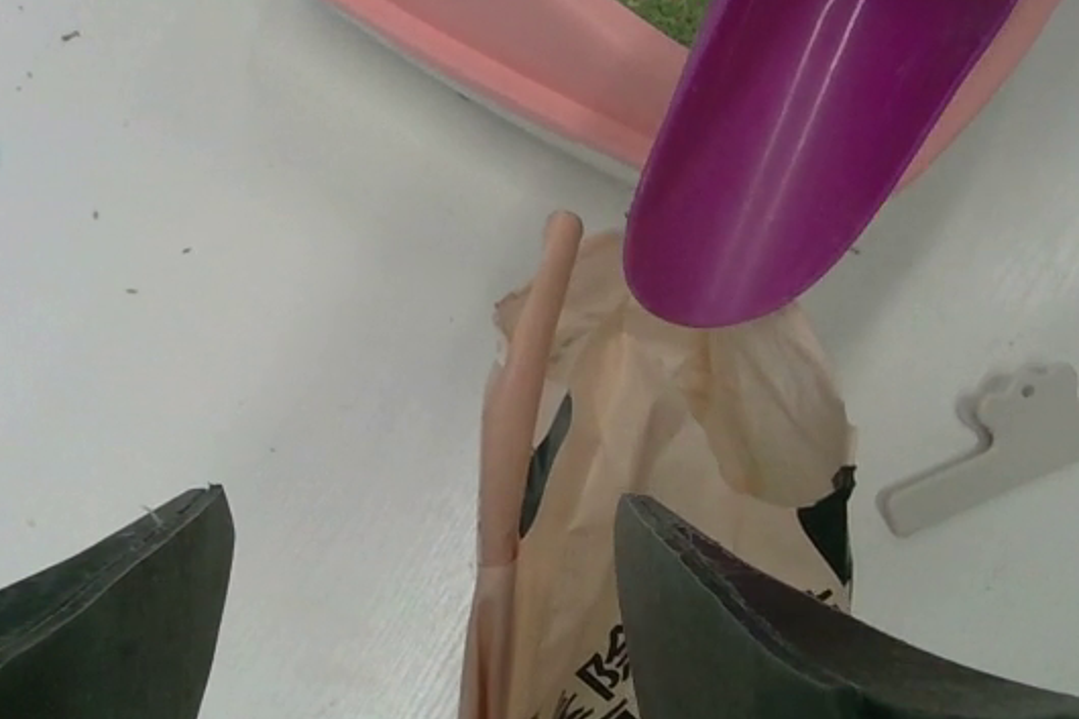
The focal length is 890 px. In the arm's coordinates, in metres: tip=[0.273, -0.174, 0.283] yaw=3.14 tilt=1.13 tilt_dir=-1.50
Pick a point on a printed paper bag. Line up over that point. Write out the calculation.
Printed paper bag: at (636, 438)
Where the gripper would land: (543, 578)
Gap right in the image ≈ 0.037 m
Gap up in the image ≈ 0.019 m
Image right, in the arm's axes = (cos(yaw), sin(yaw)) = (cos(3.14), sin(3.14)) = (-1.000, 0.002)
Image up, in the arm's axes = (-sin(yaw), cos(yaw)) = (-0.002, -1.000)
Move = gap right * image right + gap up * image up = 0.037 * (-1.000, 0.002) + 0.019 * (-0.002, -1.000) = (-0.037, -0.019) m
New position = tip + move = (0.273, -0.174) + (-0.037, -0.019) = (0.236, -0.193) m
Length of the move = sqrt((-0.037)^2 + (-0.019)^2) = 0.042 m
Lined up before the move (within 0.02 m)? 0.042 >= 0.02, so no
